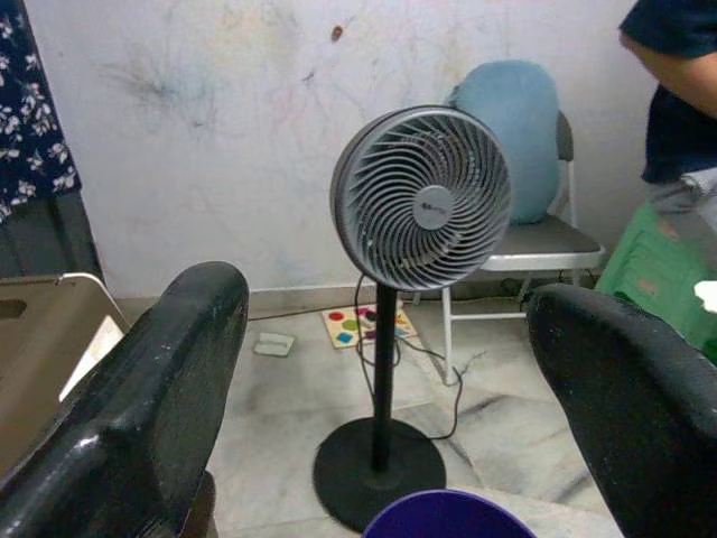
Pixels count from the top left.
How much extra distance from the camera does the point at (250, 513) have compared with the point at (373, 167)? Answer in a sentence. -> That's about 31.9 cm.
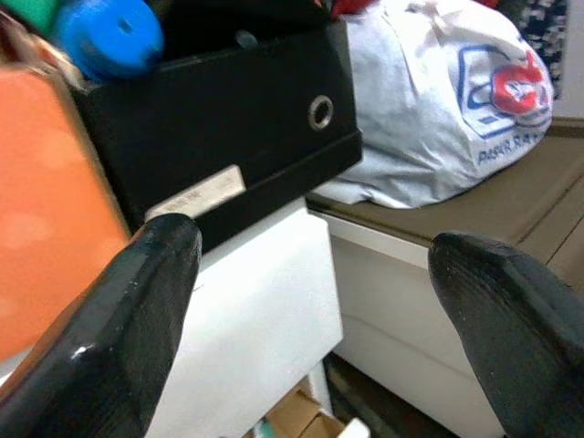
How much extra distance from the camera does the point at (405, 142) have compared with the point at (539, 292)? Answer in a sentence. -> That's about 33.7 cm.
